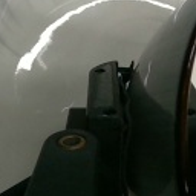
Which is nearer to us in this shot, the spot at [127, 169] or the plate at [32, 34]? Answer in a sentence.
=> Of the spot at [127, 169] and the plate at [32, 34], the lower depth value goes to the spot at [127, 169].
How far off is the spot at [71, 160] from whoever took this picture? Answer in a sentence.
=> The depth of the spot at [71, 160] is 68 mm.
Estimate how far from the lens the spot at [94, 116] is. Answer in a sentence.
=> Looking through the camera, the spot at [94, 116] is about 85 mm away.
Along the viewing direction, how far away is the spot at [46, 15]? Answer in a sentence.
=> The depth of the spot at [46, 15] is 129 mm.
